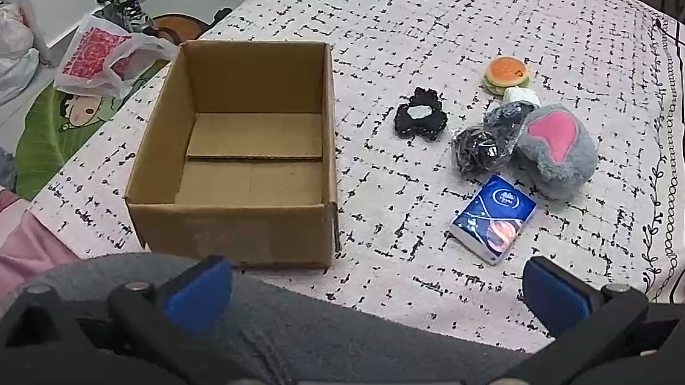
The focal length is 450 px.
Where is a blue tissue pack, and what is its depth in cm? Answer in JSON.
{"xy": [495, 218], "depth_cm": 39.0}
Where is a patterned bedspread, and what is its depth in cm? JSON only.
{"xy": [504, 15], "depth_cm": 66.9}
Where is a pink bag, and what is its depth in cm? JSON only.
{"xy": [100, 55], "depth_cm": 106.6}
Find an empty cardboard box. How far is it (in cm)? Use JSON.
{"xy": [239, 161], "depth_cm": 44.0}
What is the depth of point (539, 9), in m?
0.695
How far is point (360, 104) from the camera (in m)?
0.518
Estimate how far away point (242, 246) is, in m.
0.336
